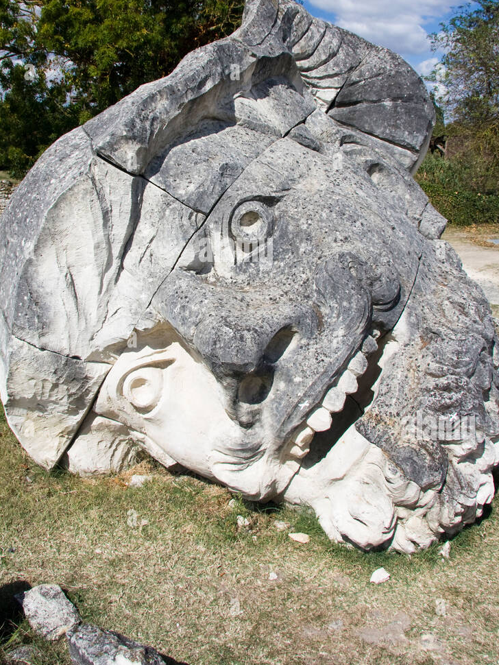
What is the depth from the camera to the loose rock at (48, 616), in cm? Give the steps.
Edge pixels: (32, 587), (64, 634)
Actual span parallel to the image plane ≈ 25.1 cm
Span in pixels = √((64 − 32)² + (634 − 587)²) = 57 px
Focal length ≈ 630 px
Distance from the camera = focal length × actual span / span in pixels = 630 × 25.1 / 57 = 277.4 cm
